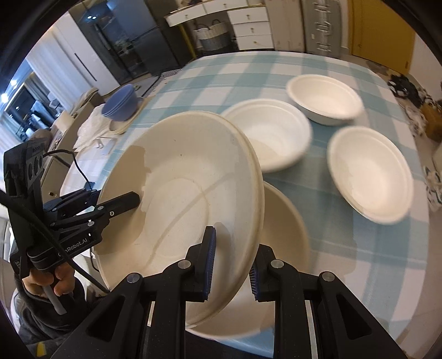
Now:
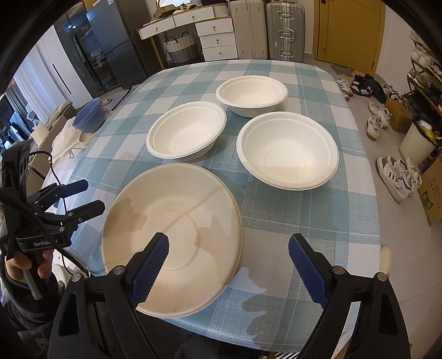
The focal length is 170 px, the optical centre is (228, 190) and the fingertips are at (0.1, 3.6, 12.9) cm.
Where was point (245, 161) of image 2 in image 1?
[339, 186]
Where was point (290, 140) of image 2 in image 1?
[368, 159]
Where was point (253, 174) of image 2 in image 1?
[344, 197]
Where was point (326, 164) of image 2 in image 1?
[403, 195]
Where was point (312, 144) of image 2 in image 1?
[388, 168]
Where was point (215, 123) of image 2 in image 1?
[293, 128]
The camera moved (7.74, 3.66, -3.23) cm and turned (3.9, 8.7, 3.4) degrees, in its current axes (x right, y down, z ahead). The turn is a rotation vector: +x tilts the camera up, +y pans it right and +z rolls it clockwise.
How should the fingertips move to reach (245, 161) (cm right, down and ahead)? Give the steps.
In image 1: (339, 186)
Lens distortion: too large to triangulate
Estimated depth ≈ 20.6 cm
Right of the camera = (x − centre x) × depth ÷ focal length = (245 − 228) × 20.6 ÷ 170 = 2.1 cm
Down from the camera = (y − centre y) × depth ÷ focal length = (161 − 190) × 20.6 ÷ 170 = -3.5 cm
From the fingertips = (right, down, depth) − fingertips = (2.1, -3.5, 20.6) − (0.1, 3.6, 12.9) = (2.0, -7.1, 7.7) cm
If I closed now, would that point be between the fingertips? no
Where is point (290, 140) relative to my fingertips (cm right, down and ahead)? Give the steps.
In image 1: (368, 159)
Lens distortion: too large to triangulate
Estimated depth ≈ 26.0 cm
Right of the camera ≈ 10.3 cm
Down from the camera ≈ -8.4 cm
From the fingertips = (right, down, depth) − fingertips = (10.3, -8.4, 26.0) − (0.1, 3.6, 12.9) = (10.2, -12.0, 13.1) cm
If I closed now, would that point be between the fingertips? no
